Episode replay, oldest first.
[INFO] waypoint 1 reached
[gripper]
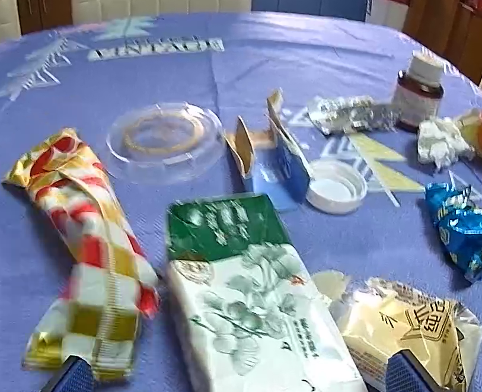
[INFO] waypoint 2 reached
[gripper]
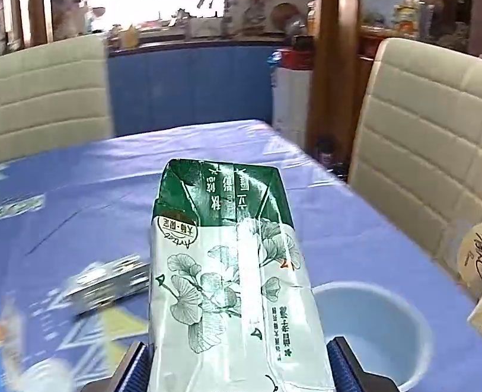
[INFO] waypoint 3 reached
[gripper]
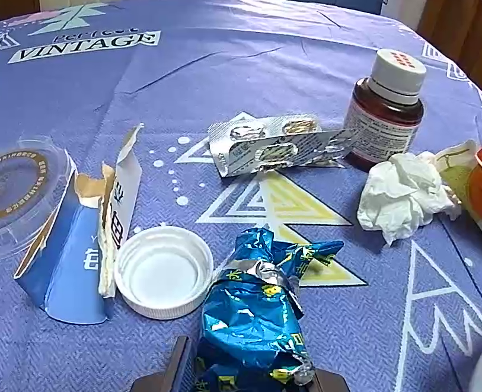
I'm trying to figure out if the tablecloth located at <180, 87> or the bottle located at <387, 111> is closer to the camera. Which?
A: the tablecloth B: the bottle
B: the bottle
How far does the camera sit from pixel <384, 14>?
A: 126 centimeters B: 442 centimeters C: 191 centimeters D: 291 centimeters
C: 191 centimeters
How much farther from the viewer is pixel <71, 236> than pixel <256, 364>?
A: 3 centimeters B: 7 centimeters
B: 7 centimeters
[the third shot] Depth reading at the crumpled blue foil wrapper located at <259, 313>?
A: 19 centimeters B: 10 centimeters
B: 10 centimeters
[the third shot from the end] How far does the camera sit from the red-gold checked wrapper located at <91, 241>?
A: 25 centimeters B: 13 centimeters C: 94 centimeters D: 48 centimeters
B: 13 centimeters
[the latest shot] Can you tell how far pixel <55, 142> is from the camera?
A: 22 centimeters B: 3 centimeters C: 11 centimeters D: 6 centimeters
A: 22 centimeters
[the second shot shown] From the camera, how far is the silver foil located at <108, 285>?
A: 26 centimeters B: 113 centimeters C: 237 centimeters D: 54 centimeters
A: 26 centimeters
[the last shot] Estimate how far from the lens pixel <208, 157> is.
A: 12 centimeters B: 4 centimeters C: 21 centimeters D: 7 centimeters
C: 21 centimeters
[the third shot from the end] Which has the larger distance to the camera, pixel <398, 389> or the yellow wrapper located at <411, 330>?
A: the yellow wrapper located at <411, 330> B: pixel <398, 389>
A: the yellow wrapper located at <411, 330>
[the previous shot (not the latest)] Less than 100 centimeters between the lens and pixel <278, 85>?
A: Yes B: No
B: No
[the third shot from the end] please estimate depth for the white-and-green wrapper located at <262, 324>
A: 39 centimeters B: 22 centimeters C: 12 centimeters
C: 12 centimeters
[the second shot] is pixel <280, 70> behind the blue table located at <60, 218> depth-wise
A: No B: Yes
B: Yes
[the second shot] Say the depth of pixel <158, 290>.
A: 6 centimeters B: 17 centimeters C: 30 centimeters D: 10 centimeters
D: 10 centimeters
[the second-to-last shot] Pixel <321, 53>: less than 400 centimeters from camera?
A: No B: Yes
B: Yes
